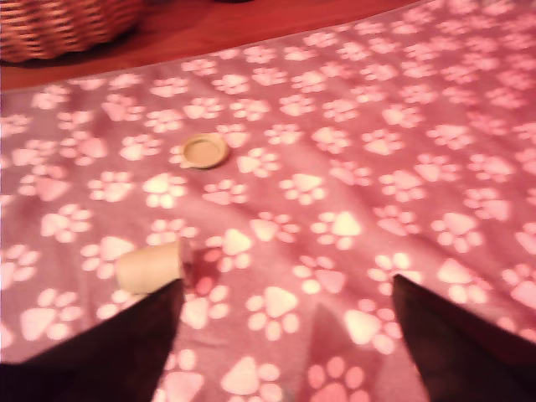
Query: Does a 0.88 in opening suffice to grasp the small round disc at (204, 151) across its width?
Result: Nope.
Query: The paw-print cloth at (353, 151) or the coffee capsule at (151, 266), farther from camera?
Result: The paw-print cloth.
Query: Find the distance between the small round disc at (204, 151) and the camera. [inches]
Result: The depth is 12.3 in.
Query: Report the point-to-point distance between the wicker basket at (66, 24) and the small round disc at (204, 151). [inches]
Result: It's about 7.9 in.
